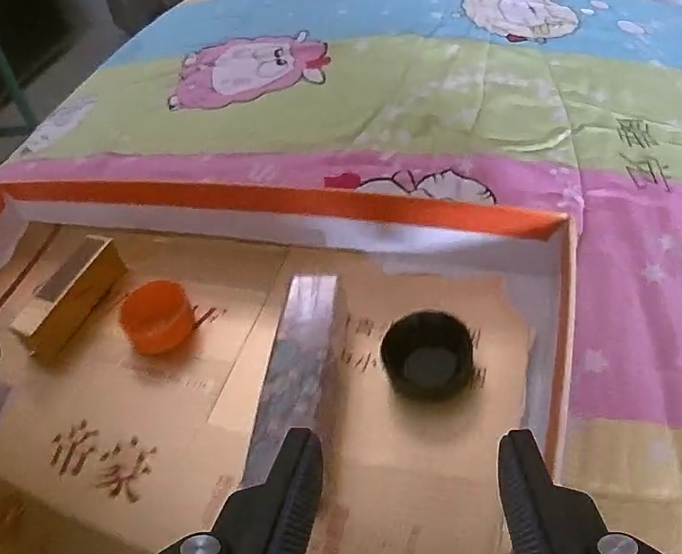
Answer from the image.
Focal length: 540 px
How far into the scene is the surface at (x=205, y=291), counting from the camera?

Estimated at 22.1 centimetres.

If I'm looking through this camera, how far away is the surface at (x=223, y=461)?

Estimated at 16.9 centimetres.

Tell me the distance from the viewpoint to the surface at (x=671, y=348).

It's 16.9 centimetres away.

